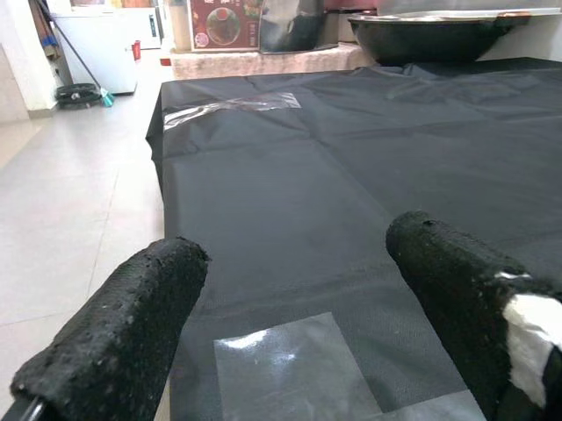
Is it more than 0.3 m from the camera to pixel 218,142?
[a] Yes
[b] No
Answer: a
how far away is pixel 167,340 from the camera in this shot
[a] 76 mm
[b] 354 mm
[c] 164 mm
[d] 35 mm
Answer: a
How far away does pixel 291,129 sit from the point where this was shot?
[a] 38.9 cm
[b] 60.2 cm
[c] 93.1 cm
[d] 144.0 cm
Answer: a
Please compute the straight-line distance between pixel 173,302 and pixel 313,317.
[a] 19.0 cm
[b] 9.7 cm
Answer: b
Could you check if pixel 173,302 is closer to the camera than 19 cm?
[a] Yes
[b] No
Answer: a
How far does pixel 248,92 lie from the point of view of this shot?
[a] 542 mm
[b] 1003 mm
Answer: a
